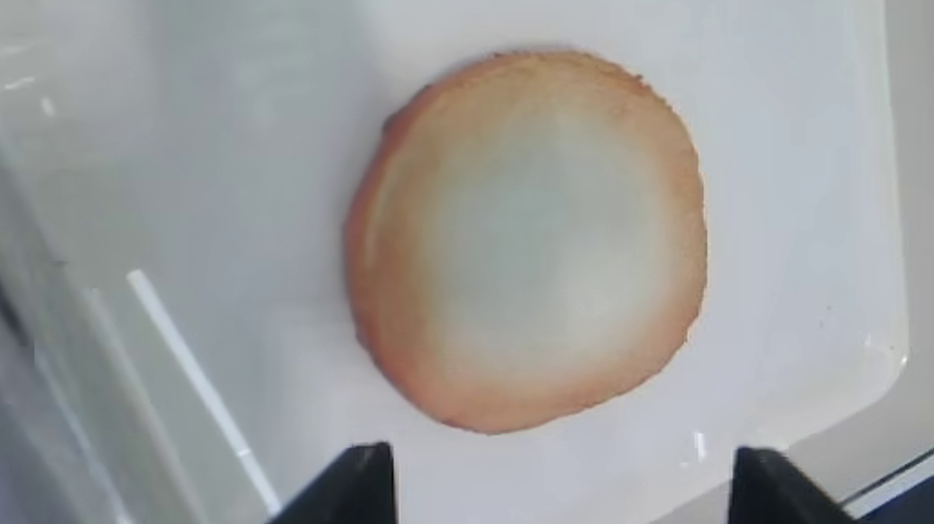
the white tray at (x=240, y=28) offset from gripper (L/R) (centimetres) = left by 7
Image up/down needed from the tool axis for the white tray at (x=240, y=28) = up
